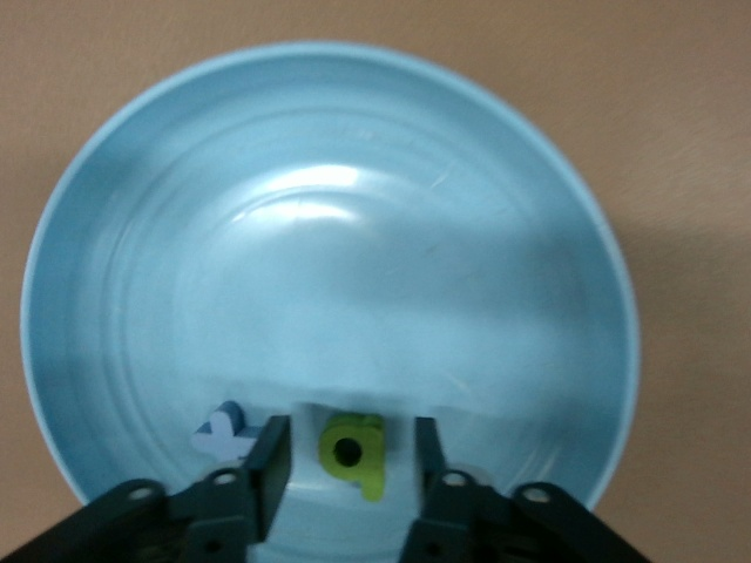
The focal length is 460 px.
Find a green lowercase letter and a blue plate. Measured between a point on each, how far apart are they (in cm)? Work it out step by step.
Green lowercase letter: at (354, 453), depth ≈ 17.1 cm
Blue plate: at (330, 235), depth ≈ 15.8 cm
Difference across the image ≈ 8.1 cm
Depth difference = 17.1 − 15.8 = 1.3 cm
Straight-line distance = √(difference across the image² + depth difference²) = √(8.1² + 1.3²) = 8.2 cm
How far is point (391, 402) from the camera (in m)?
0.17
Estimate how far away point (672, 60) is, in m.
0.14
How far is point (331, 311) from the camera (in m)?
0.16
